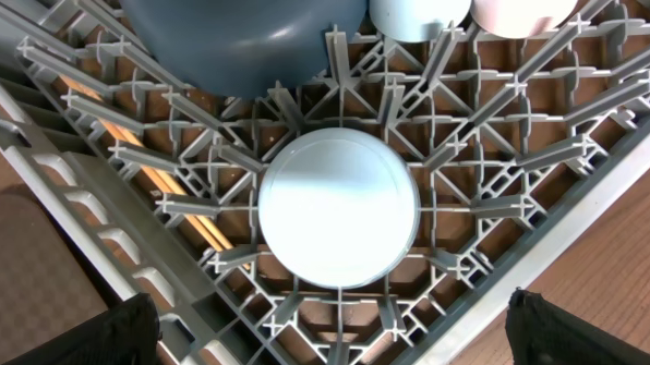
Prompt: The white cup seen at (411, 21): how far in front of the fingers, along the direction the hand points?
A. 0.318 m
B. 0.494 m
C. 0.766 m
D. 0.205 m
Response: D

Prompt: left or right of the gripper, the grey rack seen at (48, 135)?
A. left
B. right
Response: A

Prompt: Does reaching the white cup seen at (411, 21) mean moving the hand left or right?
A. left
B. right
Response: B

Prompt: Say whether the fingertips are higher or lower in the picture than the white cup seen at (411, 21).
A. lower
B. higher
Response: A

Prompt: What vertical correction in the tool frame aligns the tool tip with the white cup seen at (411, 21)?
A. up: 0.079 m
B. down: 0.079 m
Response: A

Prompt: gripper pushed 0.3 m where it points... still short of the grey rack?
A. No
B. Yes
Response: A

